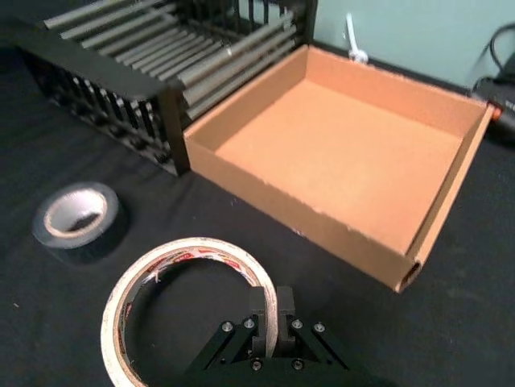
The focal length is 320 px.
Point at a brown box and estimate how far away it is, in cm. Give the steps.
Location: (352, 152)
Edges: (247, 84), (451, 203)
Size in the image = √((451 − 247)² + (203 − 84)²) = 236 px
True size ≈ 20.2 cm
Depth = focal length × true size / size in the image = 320 × 20.2 / 236 = 27.4 cm
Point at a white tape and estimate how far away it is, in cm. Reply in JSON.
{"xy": [146, 270], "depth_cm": 18.6}
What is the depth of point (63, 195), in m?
0.239
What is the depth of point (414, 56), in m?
0.396
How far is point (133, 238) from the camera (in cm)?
24.3
